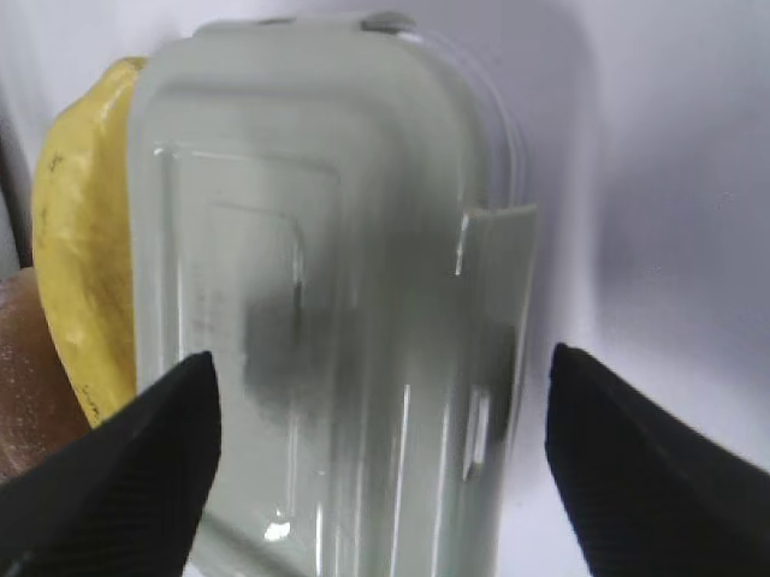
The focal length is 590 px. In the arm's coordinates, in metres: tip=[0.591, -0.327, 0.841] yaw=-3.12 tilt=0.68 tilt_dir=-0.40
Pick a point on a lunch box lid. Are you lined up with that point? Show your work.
Lunch box lid: at (326, 302)
Where the gripper would land, going straight down: (381, 390)
Offset right in the image ≈ -0.005 m
Offset up in the image ≈ 0.020 m
Image right, in the arm's axes = (cos(yaw), sin(yaw)) = (cos(-3.12), sin(-3.12)) = (-1.000, -0.022)
Image up, in the arm's axes = (-sin(yaw), cos(yaw)) = (0.022, -1.000)
Move = offset right × image right + offset up × image up = -0.005 × (-1.000, -0.022) + 0.020 × (0.022, -1.000) = (0.005, -0.020) m
Target = tip + move = (0.591, -0.327) + (0.005, -0.020) = (0.596, -0.347) m
Length of the move = √(0.005² + (-0.020)²) = 0.021 m
Lined up (within 0.02 m)? 0.021 ≥ 0.02, so no
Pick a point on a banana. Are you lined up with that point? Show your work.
Banana: at (78, 266)
Where the gripper would land, going straight down: (381, 390)
Offset right in the image ≈ -0.151 m
Offset up in the image ≈ 0.009 m
Image right, in the arm's axes = (cos(yaw), sin(yaw)) = (cos(-3.12), sin(-3.12)) = (-1.000, -0.022)
Image up, in the arm's axes = (-sin(yaw), cos(yaw)) = (0.022, -1.000)
Move = offset right × image right + offset up × image up = -0.151 × (-1.000, -0.022) + 0.009 × (0.022, -1.000) = (0.151, -0.006) m
Target = tip + move = (0.591, -0.327) + (0.151, -0.006) = (0.742, -0.333) m
Length of the move = √(0.151² + (-0.006)²) = 0.151 m
Lined up (within 0.02 m)? 0.151 ≥ 0.02, so no
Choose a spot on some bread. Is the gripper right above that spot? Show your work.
Bread: at (24, 362)
Where the gripper would land, going straight down: (381, 390)
Offset right in the image ≈ -0.178 m
Offset up in the image ≈ -0.030 m (as if seen from straight overhead; perspective puts the point's pixel above the landing spot)
Image right, in the arm's axes = (cos(yaw), sin(yaw)) = (cos(-3.12), sin(-3.12)) = (-1.000, -0.022)
Image up, in the arm's axes = (-sin(yaw), cos(yaw)) = (0.022, -1.000)
Move = offset right × image right + offset up × image up = -0.178 × (-1.000, -0.022) + (-0.030) × (0.022, -1.000) = (0.177, 0.034) m
Target = tip + move = (0.591, -0.327) + (0.177, 0.034) = (0.768, -0.293) m
Length of the move = √(0.177² + 0.034²) = 0.180 m
Lined up (within 0.02 m)? 0.180 ≥ 0.02, so no
